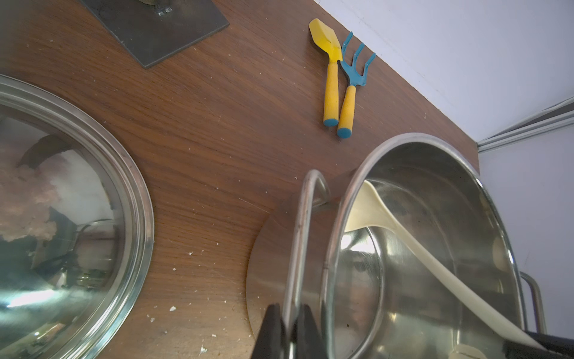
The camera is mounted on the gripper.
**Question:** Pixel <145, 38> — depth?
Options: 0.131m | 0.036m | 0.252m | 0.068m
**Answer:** 0.252m

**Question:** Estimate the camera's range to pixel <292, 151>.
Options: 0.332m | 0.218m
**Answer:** 0.332m

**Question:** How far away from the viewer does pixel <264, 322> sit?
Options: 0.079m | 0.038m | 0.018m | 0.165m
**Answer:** 0.079m

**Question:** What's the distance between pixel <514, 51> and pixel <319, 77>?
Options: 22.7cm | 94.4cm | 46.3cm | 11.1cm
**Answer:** 46.3cm

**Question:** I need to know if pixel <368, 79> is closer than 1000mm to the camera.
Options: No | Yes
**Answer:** Yes

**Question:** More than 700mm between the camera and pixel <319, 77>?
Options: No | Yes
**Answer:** No

